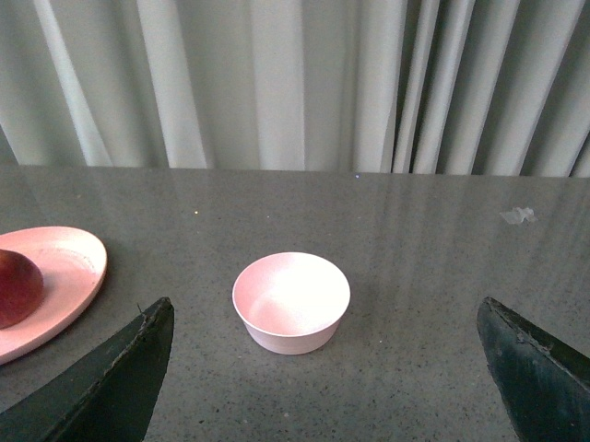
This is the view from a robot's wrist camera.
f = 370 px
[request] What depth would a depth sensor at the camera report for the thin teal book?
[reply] I don't see the thin teal book anywhere in the frame.
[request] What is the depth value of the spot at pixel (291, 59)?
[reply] It's roughly 0.612 m from the lens.
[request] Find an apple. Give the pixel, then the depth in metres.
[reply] (18, 288), 0.390 m
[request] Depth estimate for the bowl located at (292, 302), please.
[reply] Depth: 0.432 m.
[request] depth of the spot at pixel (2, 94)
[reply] Estimated at 0.692 m.
